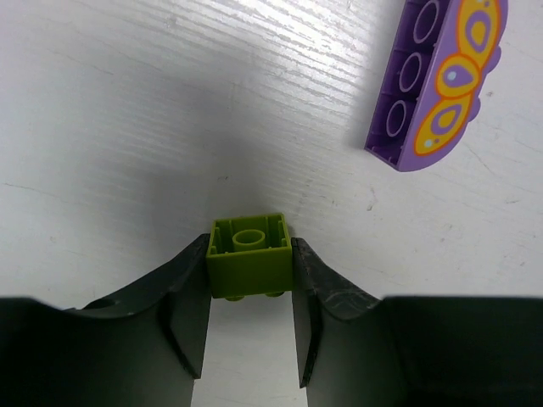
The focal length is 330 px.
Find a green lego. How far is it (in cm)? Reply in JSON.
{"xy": [249, 250], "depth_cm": 13.1}
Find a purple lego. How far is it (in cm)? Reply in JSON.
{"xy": [445, 51], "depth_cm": 9.8}
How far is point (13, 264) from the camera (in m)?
0.149
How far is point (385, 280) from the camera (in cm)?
16.8
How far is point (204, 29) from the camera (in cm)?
11.9
